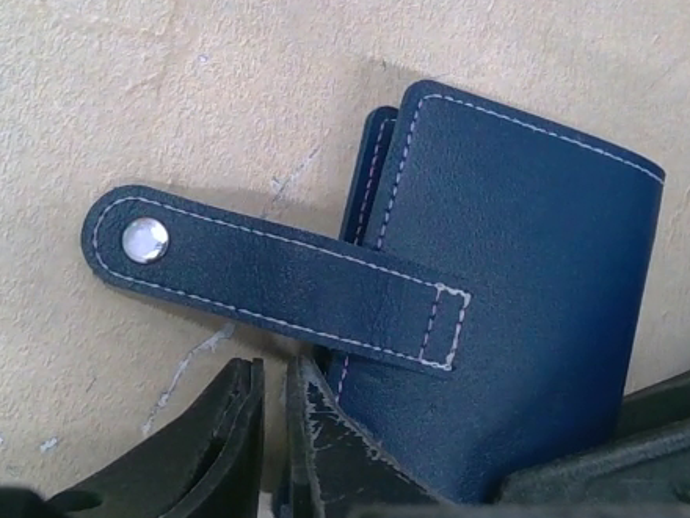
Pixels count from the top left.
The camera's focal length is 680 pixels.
<question>What's the z-distance of pixel 403,269 from the camera? Spell it out.</question>
<answer>one hundred forty-two millimetres</answer>
<question>distance from camera to pixel 220,137? Spell it out.</question>
<answer>one hundred forty-nine millimetres</answer>
<question>dist pixel 656,146 to pixel 403,269? Spell it out.</question>
<answer>one hundred fourteen millimetres</answer>
<question>how far away is pixel 129,488 from the camera in this shot
Spell it out.</question>
<answer>seventy-five millimetres</answer>
<question>What is the distance between the camera and pixel 656,146? Spell it out.</question>
<answer>two hundred eleven millimetres</answer>
